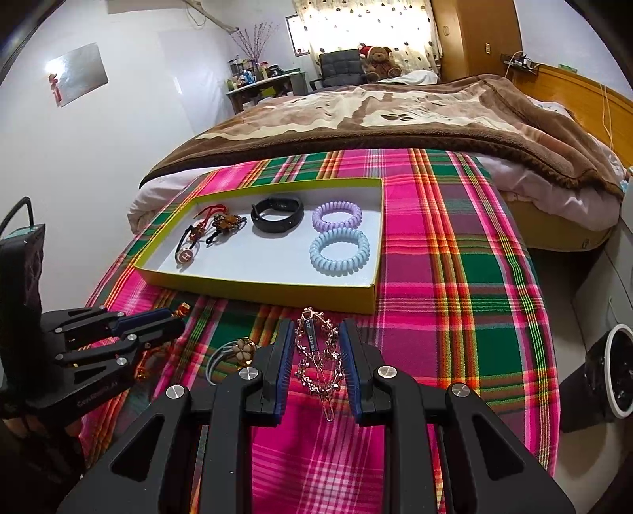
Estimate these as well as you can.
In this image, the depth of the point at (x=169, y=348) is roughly 18.9 cm.
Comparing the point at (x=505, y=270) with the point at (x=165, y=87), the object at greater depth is the point at (x=165, y=87).
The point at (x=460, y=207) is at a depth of 23.3 cm.
